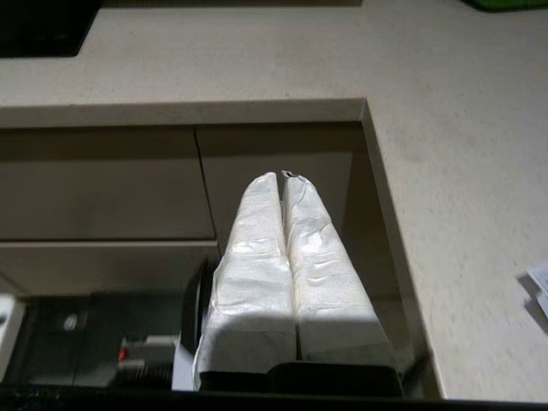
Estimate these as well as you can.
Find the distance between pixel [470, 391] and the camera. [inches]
11.1 in.
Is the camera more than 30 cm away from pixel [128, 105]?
Yes.
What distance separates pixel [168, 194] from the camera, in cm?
65.4 cm.
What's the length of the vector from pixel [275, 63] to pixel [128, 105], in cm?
20.8 cm.
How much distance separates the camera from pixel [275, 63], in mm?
510 mm.
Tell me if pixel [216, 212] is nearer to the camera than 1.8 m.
Yes.
